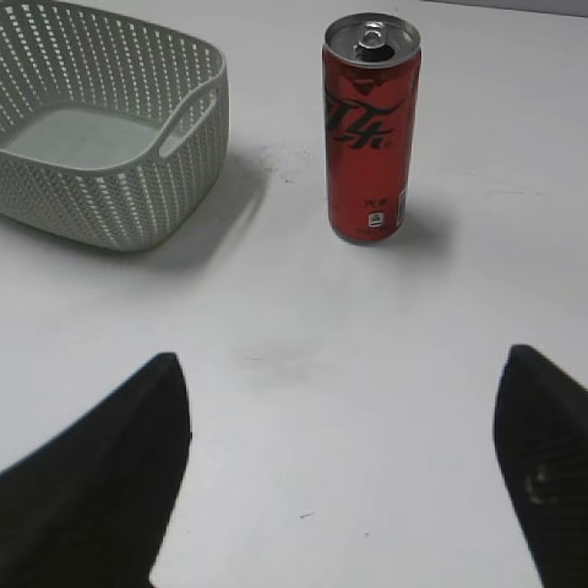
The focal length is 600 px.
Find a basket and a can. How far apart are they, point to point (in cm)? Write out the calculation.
Basket: at (94, 110), depth ≈ 49.9 cm
Can: at (371, 55), depth ≈ 32.2 cm
Gap across the image ≈ 22.3 cm
Depth gap = 49.9 − 32.2 = 17.7 cm
Total distance = √(gap across the image² + depth gap²) = √(22.3² + 17.7²) = 28.5 cm
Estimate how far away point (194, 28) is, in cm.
59.3
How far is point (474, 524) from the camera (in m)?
0.30
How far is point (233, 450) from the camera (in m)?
0.33
